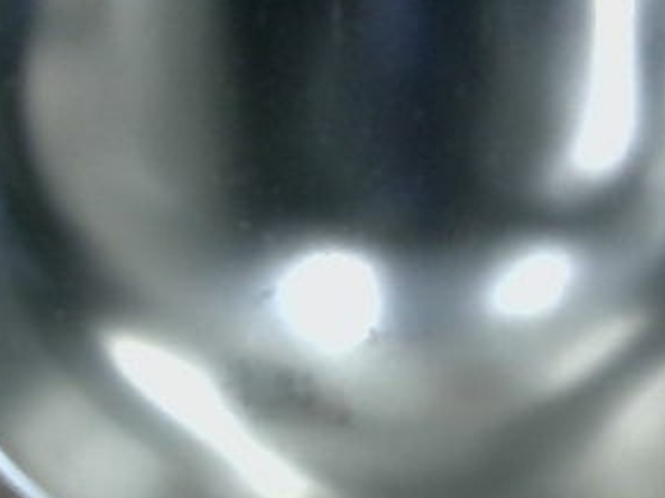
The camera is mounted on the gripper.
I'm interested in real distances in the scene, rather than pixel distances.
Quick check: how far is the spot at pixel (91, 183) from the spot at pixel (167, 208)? About 10 millimeters apart.
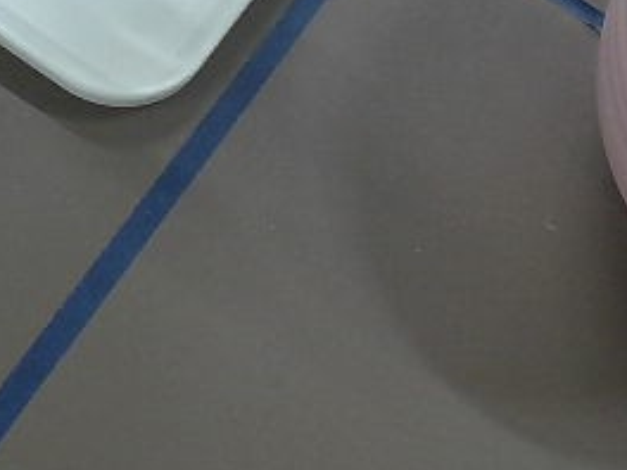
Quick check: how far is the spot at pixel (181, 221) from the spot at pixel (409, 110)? About 97 millimeters apart.
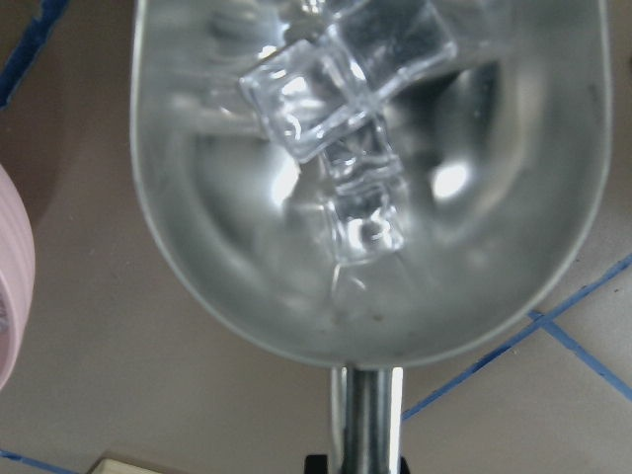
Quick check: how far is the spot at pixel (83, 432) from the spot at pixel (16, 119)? About 276 millimeters apart.
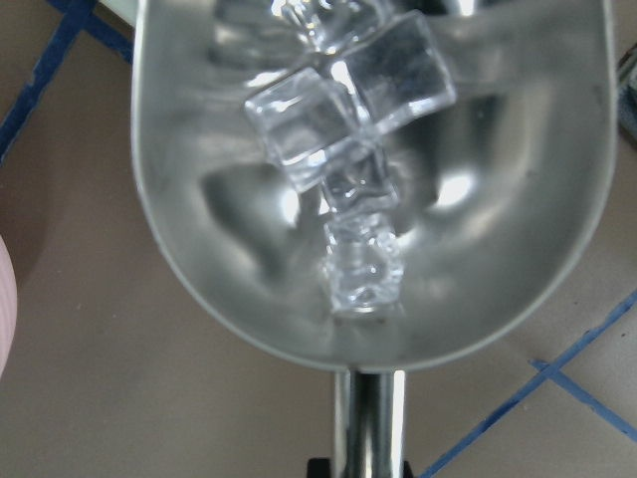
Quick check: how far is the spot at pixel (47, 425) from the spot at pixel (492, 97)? About 372 millimeters apart.
